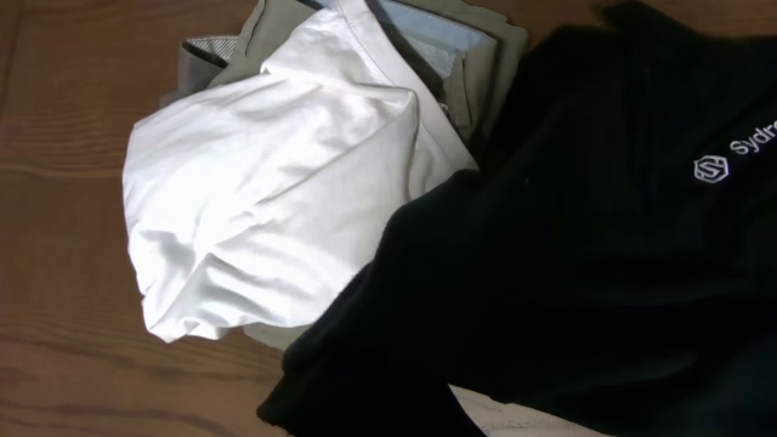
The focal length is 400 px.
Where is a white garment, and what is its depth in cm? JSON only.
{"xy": [276, 165], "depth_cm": 27.0}
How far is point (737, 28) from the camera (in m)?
0.300
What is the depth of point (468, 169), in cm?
24.0
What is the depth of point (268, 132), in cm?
26.7
